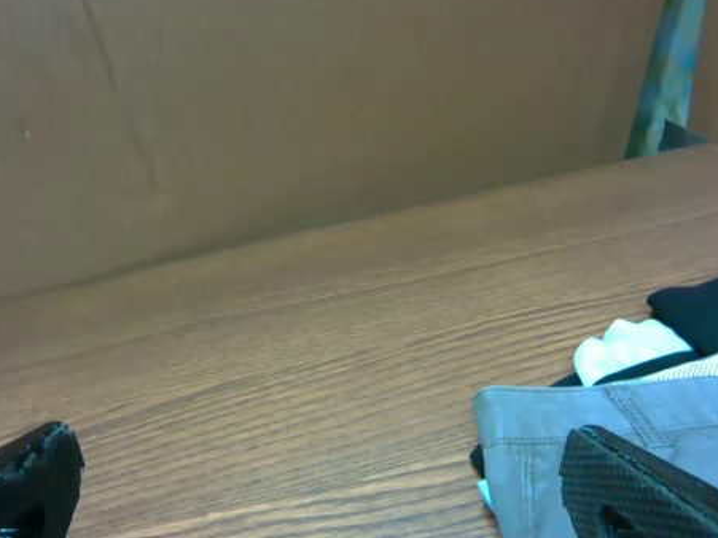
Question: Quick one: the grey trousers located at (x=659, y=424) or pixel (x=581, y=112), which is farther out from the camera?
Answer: Pixel (x=581, y=112).

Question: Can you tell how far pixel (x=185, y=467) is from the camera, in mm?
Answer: ~333 mm.

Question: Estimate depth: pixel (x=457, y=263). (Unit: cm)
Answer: ~50.9 cm.

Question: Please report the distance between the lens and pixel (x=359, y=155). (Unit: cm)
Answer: ~62.0 cm.

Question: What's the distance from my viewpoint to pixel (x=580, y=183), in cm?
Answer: ~62.4 cm.

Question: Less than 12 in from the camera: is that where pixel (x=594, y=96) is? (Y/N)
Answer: N.

